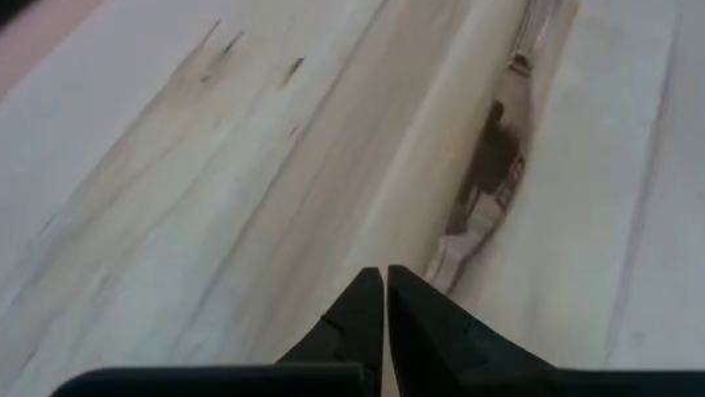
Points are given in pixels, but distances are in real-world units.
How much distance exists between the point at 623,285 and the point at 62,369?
0.18 meters

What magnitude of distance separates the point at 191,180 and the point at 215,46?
58mm

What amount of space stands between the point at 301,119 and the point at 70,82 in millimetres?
85

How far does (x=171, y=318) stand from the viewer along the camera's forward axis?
126 millimetres

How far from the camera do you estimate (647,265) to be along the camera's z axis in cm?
14.9

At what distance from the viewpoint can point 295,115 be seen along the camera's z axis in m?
0.16

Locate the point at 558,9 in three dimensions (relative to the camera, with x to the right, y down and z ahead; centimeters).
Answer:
(9.4, -8.6, 19.7)

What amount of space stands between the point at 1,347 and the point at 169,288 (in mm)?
47

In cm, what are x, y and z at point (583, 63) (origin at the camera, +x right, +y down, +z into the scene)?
(9.9, -5.8, 18.5)

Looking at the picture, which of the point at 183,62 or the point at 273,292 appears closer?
the point at 273,292

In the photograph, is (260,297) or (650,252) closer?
(260,297)

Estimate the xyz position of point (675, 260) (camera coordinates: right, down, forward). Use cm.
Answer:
(11.5, 2.2, 15.1)

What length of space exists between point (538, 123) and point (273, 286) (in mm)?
119

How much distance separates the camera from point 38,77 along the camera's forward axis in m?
0.15

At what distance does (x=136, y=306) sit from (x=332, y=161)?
0.257ft

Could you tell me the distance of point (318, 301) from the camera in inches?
5.21

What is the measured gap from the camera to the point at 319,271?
136 millimetres

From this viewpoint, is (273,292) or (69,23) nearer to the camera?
(273,292)

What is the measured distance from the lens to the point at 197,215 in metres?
0.14

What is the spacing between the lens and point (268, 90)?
16.3 cm

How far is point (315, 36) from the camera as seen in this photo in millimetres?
176
